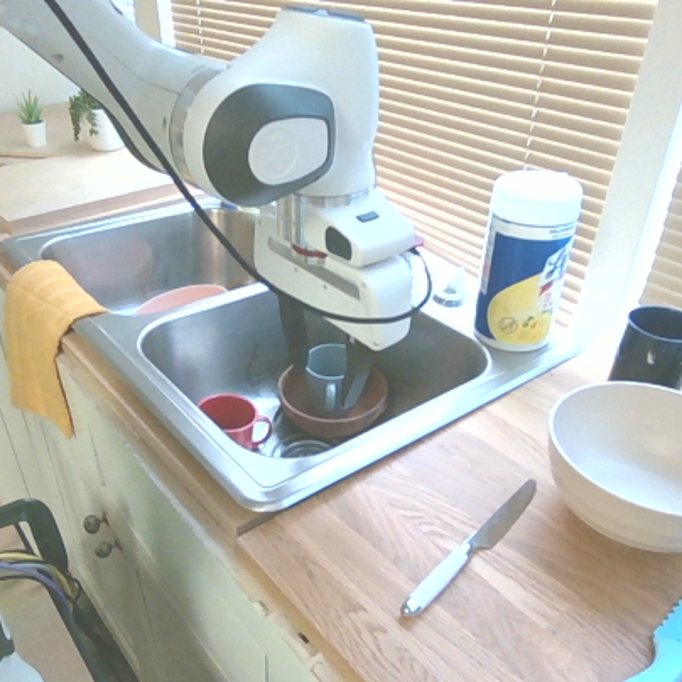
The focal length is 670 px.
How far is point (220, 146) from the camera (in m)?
0.454
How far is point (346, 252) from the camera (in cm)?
54.1
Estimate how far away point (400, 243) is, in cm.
54.5
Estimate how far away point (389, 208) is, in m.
0.565
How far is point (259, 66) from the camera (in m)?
0.462
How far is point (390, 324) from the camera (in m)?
0.568
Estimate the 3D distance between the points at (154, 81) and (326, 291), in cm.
22.2
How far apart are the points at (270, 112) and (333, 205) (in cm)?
11.3
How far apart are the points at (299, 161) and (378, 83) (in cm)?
10.2
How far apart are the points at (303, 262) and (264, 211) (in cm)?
6.9
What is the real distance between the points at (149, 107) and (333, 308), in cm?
22.6
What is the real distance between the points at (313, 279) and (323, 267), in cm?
2.0
